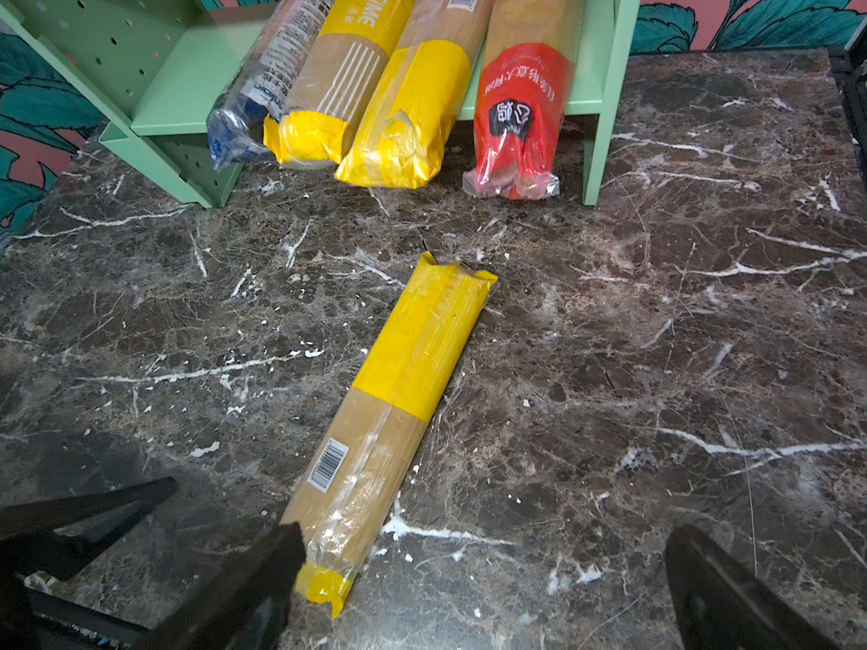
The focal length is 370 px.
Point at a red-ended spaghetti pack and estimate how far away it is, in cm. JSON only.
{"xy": [535, 28], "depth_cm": 28.8}
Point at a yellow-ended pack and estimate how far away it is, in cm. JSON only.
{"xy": [394, 156], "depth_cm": 27.1}
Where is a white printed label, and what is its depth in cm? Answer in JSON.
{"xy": [332, 454], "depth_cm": 32.0}
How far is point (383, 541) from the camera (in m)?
0.311
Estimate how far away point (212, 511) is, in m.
0.343
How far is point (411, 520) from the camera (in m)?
0.315
